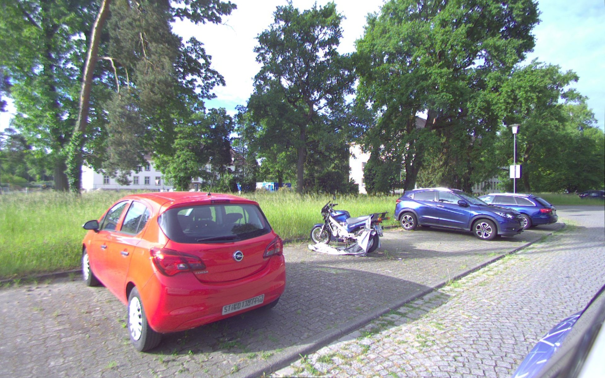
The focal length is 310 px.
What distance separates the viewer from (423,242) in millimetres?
9149

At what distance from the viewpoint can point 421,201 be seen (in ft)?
37.8

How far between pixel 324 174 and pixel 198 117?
24.3 m

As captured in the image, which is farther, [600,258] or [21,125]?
[21,125]

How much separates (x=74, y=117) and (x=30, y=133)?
6.94 m

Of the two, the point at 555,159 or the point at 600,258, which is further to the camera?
the point at 555,159

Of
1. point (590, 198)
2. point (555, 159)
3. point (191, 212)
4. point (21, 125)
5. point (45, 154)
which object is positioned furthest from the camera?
point (555, 159)

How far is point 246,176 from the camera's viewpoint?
163 feet

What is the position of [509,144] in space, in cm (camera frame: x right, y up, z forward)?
(3626, 685, 5388)

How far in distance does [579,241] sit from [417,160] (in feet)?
66.3

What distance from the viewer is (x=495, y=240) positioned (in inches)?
382

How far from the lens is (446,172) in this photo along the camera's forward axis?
46.9m

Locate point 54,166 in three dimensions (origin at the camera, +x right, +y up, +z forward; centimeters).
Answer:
(-1845, 135, 2362)

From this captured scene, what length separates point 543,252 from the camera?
7.86 meters

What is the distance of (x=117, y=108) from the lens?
18077 mm

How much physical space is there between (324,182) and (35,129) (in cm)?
2725

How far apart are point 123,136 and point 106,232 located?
1772cm

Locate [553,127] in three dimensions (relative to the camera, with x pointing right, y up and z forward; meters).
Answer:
(41.94, 9.13, 51.46)

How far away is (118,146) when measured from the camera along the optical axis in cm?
1884

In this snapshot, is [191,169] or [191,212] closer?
[191,212]

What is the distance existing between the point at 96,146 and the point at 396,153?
26.7 meters

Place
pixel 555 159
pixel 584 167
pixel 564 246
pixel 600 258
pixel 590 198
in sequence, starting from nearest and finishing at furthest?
1. pixel 600 258
2. pixel 564 246
3. pixel 590 198
4. pixel 555 159
5. pixel 584 167

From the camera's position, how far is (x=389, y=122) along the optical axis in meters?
35.5
